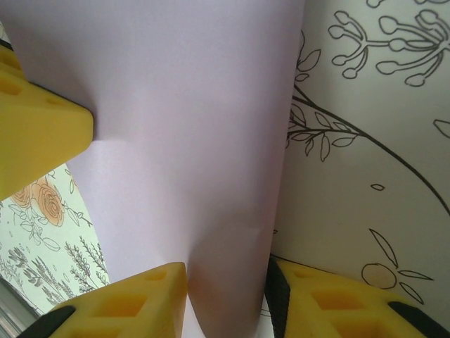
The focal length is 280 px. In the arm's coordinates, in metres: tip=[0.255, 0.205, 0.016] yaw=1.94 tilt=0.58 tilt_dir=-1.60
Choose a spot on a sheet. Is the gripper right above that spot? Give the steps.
Sheet: pixel (190, 141)
Where the gripper would land: (230, 273)
Offset right in the picture ≈ -0.011 m
Offset up in the picture ≈ 0.045 m
Picture right, in the arm's axes = (cos(yaw), sin(yaw)) = (cos(1.94), sin(1.94)) = (-0.361, 0.933)
Picture up, in the arm's axes = (-sin(yaw), cos(yaw)) = (-0.933, -0.361)
Move = offset right × picture right + offset up × picture up = -0.011 × (-0.361, 0.933) + 0.045 × (-0.933, -0.361) = (-0.038, -0.027) m
New position = tip + move = (0.255, 0.205) + (-0.038, -0.027) = (0.217, 0.178) m
Distance to move = √((-0.038)² + (-0.027)²) = 0.047 m
Lined up (within 0.02 m)? 0.047 ≥ 0.02, so no
